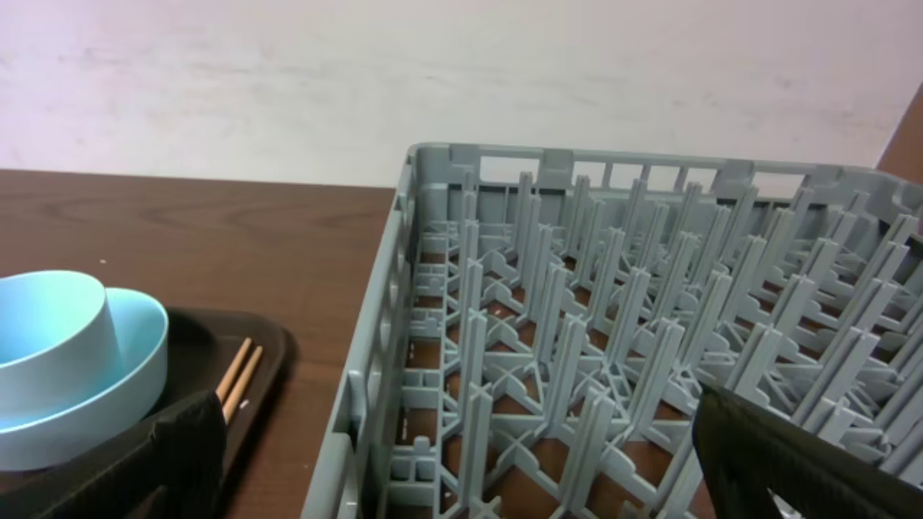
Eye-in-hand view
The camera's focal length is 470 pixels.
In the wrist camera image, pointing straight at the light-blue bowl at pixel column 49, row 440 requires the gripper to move down.
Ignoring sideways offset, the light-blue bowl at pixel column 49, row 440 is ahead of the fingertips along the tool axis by 3.9 inches.
